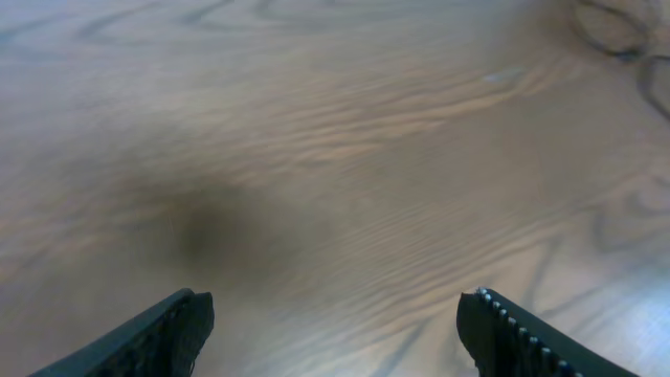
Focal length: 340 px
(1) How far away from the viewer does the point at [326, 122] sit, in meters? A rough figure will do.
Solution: 0.39 m
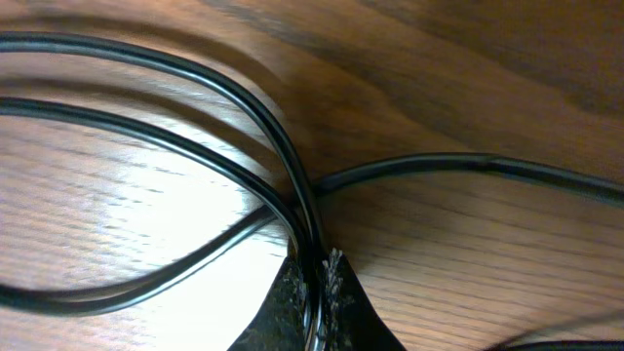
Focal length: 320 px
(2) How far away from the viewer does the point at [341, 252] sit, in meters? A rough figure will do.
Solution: 0.09 m
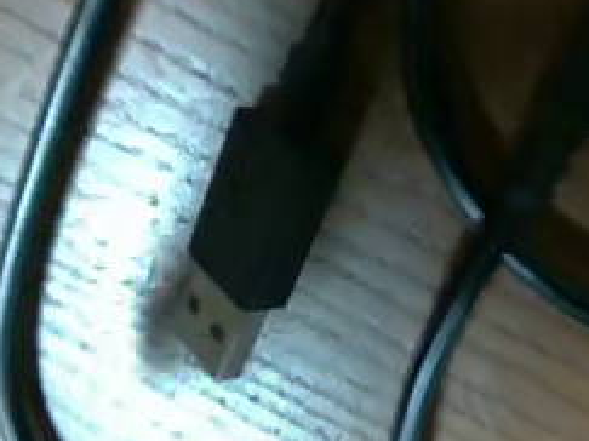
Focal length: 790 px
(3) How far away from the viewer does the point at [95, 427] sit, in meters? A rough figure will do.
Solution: 0.12 m
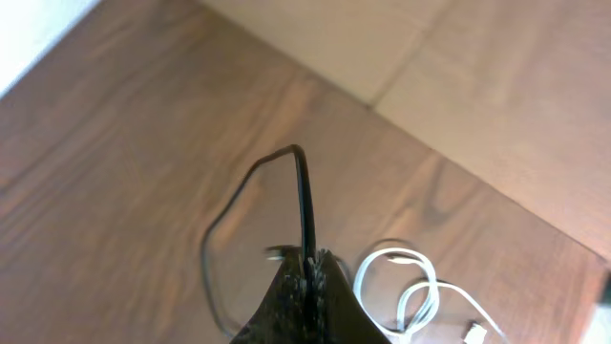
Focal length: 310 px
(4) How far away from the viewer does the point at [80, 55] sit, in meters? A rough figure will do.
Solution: 0.42 m
